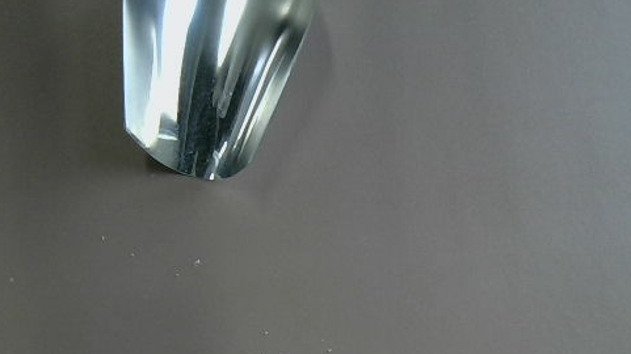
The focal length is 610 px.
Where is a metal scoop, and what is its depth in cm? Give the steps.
Position in the image: (215, 20)
Edge pixels: (123, 65), (291, 65)
Size in the image = 291 - 123 = 168 px
Actual size ~ 8.5 cm
Depth = focal length * actual size / size in the image = 610 * 8.5 / 168 = 30.9 cm
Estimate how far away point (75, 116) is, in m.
0.336
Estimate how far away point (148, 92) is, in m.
0.313
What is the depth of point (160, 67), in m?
0.313
